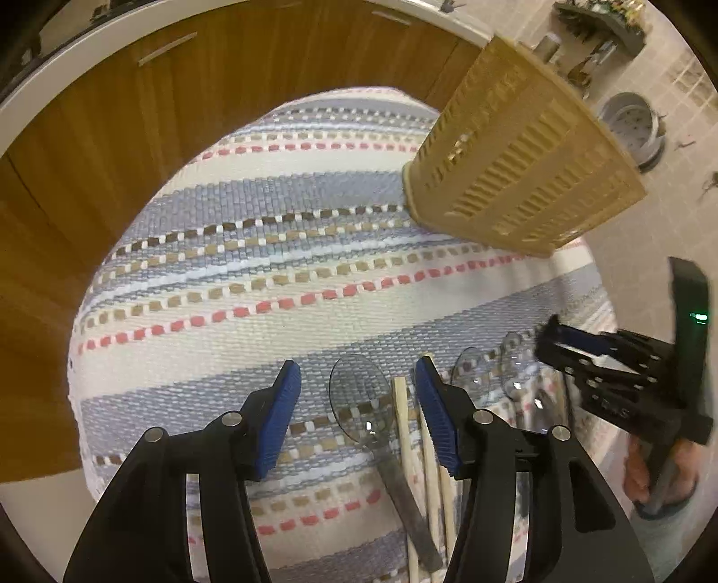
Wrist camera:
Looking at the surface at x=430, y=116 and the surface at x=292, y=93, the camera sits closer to the surface at x=430, y=116.
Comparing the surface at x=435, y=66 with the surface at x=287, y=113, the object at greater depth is the surface at x=435, y=66.
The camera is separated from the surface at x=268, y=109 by 77.9 centimeters.
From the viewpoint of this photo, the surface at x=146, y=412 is 10.9 centimeters away.
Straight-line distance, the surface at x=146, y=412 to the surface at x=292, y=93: 123.2 centimeters.
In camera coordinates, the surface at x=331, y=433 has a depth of 13.9 centimeters.
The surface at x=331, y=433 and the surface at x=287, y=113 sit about 25.6 centimeters from each other.
